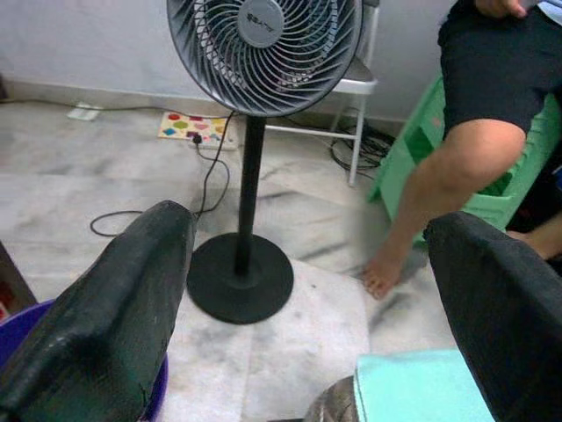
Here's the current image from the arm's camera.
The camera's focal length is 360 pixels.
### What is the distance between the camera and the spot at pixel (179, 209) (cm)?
9.1

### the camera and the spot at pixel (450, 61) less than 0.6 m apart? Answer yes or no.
no

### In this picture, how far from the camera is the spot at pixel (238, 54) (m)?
0.487

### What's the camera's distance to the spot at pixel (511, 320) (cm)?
6.6

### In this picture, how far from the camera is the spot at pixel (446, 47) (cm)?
76.9

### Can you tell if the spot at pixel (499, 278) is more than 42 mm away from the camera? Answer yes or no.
yes

